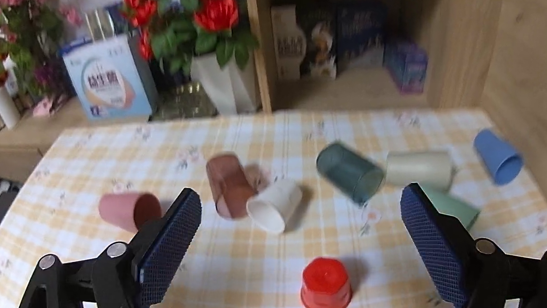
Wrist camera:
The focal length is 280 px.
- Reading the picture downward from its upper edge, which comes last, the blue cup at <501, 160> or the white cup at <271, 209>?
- The white cup.
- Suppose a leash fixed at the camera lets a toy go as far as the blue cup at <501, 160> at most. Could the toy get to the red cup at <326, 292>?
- Yes.
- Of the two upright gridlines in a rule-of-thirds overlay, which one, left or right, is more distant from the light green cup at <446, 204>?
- Left.
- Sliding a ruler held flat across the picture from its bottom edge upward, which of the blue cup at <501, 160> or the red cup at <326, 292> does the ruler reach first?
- The red cup.
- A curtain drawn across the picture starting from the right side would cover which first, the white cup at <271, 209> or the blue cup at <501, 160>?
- The blue cup.
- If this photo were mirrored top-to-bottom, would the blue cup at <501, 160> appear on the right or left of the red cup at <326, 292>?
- Right.
